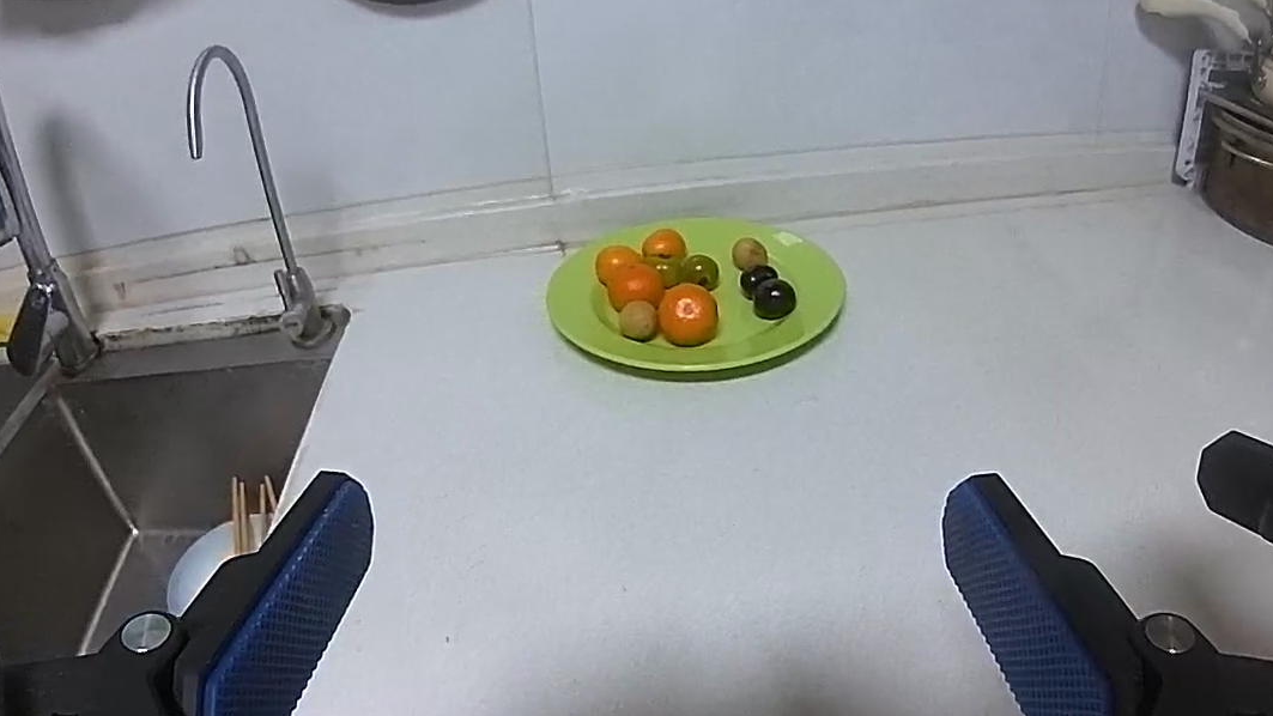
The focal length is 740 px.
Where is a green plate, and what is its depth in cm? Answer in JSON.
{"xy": [582, 313], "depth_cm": 52.3}
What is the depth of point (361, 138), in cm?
59.7
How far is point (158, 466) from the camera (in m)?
0.570
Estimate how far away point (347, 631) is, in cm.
30.0
